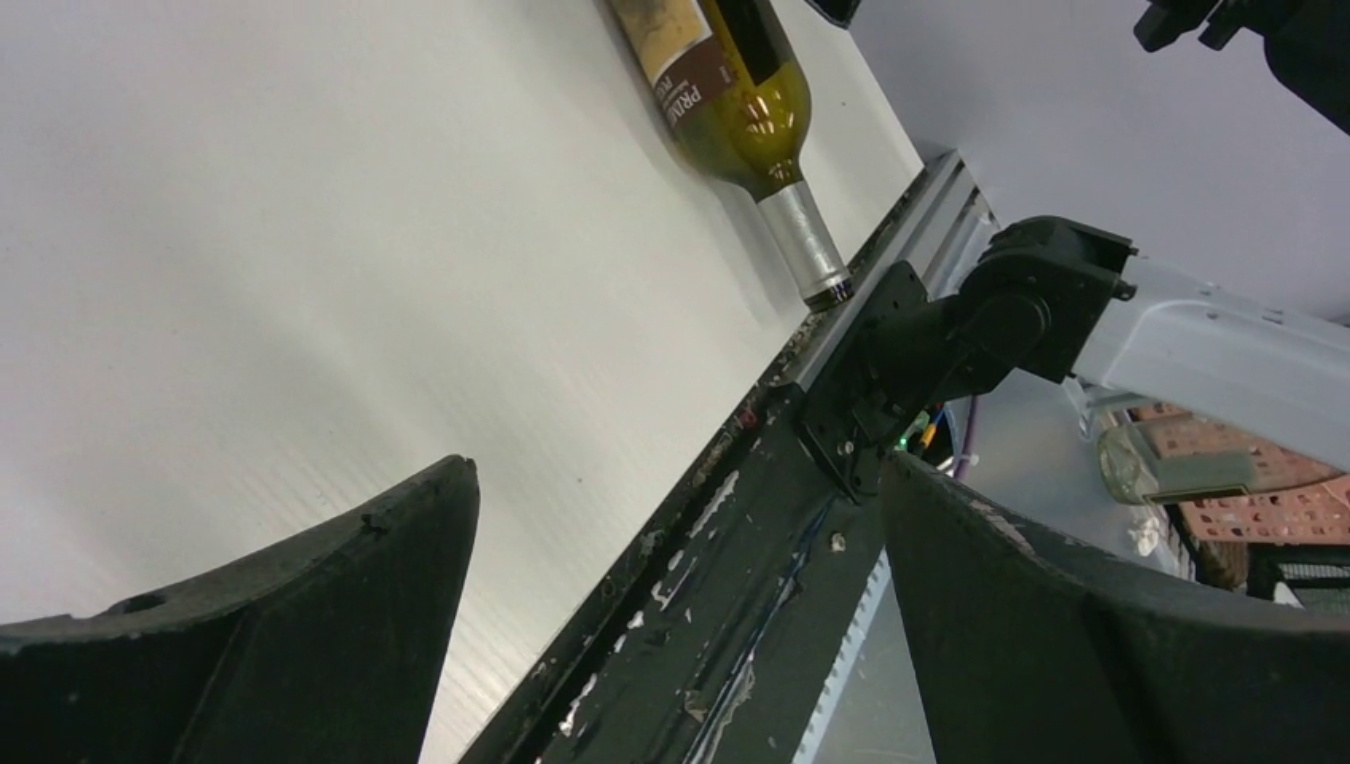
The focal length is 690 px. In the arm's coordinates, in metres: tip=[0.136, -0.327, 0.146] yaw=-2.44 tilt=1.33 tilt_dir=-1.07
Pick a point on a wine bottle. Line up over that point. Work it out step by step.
Wine bottle: pixel (710, 43)
Going straight down, the gripper lands at: (437, 545)
Offset right in the picture ~ 0.081 m
Offset up in the picture ~ 0.243 m
Picture right, in the arm's axes = (cos(yaw), sin(yaw)) = (cos(-2.44), sin(-2.44)) = (-0.764, -0.645)
Picture up, in the arm's axes = (-sin(yaw), cos(yaw)) = (0.645, -0.764)
Move = offset right * picture right + offset up * picture up = 0.081 * (-0.764, -0.645) + 0.243 * (0.645, -0.764) = (0.095, -0.238) m
Goal = tip + move = (0.136, -0.327) + (0.095, -0.238) = (0.231, -0.565) m
Distance to move = sqrt(0.095**2 + (-0.238)**2) = 0.256 m
Lined up to begin with (within 0.02 m)? 0.256 >= 0.02, so no
